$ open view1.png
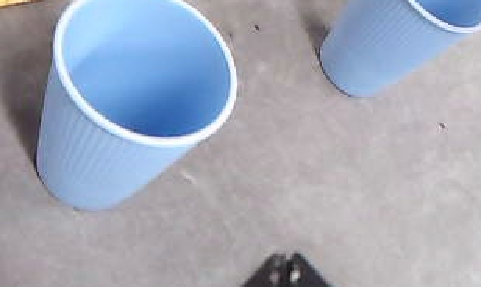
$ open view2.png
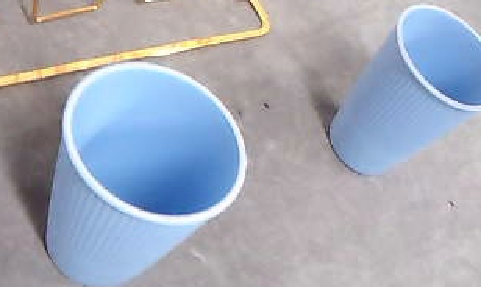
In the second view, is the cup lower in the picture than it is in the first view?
Yes.
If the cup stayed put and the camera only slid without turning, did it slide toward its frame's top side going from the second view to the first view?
No.
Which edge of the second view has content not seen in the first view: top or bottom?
Top.
